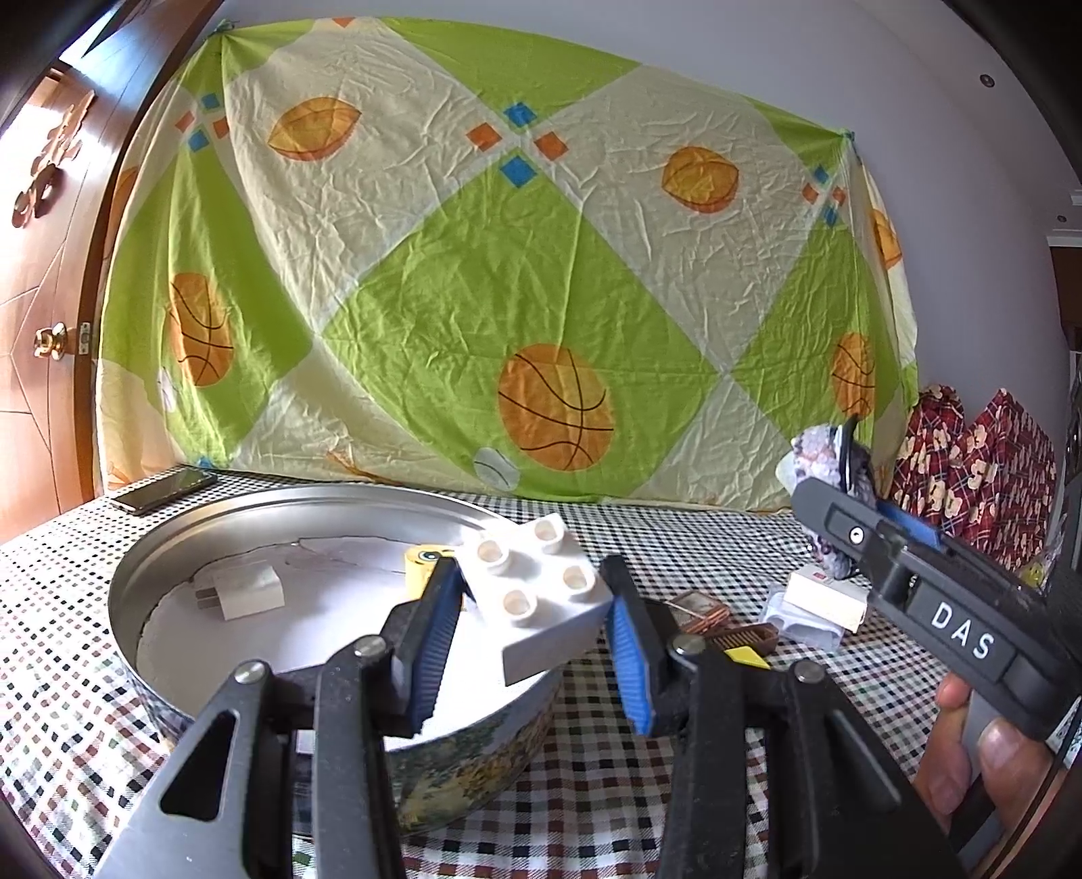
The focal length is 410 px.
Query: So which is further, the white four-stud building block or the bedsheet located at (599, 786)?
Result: the bedsheet
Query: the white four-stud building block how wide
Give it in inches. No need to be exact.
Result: 1 inch
